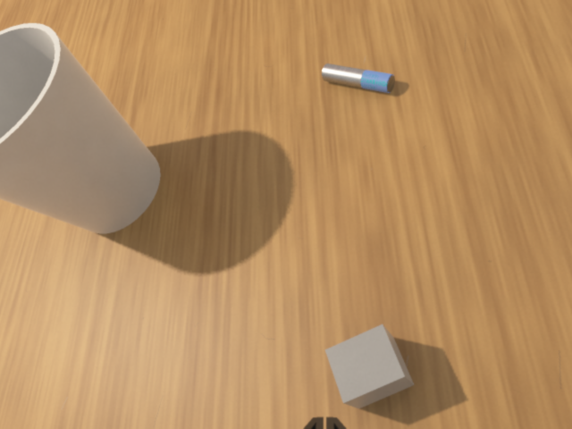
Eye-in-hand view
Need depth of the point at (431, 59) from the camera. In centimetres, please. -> 26.4
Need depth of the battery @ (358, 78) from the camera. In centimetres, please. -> 26.6
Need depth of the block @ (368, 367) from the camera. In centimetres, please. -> 17.8
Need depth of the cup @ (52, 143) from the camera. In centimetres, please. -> 22.6
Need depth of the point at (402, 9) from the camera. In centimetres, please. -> 29.1
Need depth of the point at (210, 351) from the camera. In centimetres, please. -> 23.5
